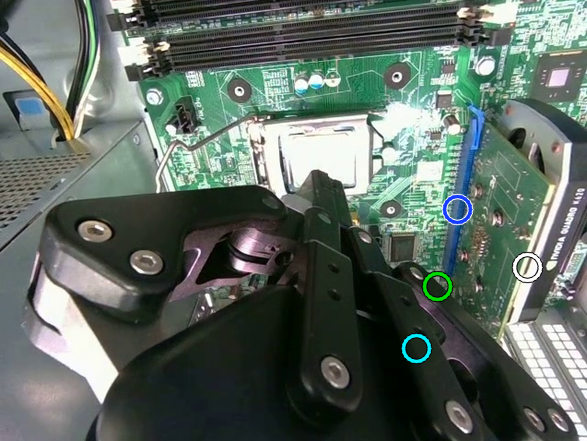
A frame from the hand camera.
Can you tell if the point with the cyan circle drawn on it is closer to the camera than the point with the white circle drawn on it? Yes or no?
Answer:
yes
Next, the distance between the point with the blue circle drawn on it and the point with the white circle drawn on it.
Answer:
The actual distance between the point with the blue circle drawn on it and the point with the white circle drawn on it is close to 6.4 centimeters.
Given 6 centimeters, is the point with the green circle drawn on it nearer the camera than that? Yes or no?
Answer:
no
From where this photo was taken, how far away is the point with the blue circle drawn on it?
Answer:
In camera coordinates, the point with the blue circle drawn on it has a depth of 20.0 centimeters.
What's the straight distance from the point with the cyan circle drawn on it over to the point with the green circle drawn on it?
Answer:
Measured in 3D, the distance from the point with the cyan circle drawn on it to the point with the green circle drawn on it is 4.5 centimeters.
